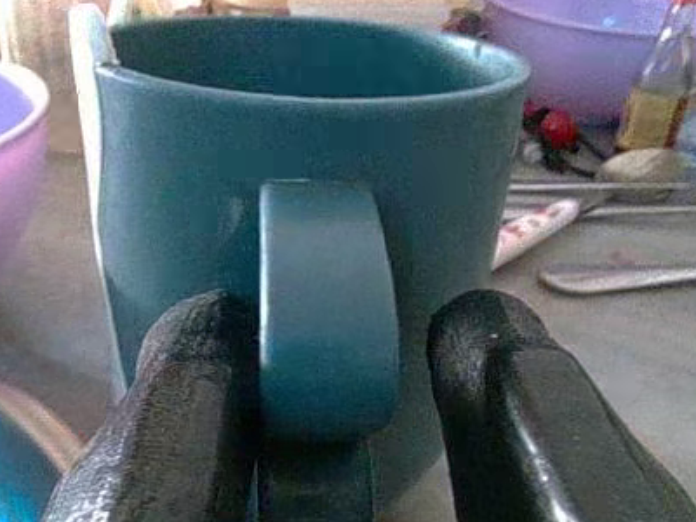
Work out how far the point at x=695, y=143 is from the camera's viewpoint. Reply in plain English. 13.0 in from the camera.
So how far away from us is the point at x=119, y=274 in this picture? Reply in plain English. Close to 4.8 in.
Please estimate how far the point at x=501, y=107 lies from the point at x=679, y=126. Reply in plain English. Looks like 10.0 in.
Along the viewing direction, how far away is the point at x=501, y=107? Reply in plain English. Around 4.3 in.
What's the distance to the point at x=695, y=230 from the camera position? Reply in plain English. The depth is 10.6 in.
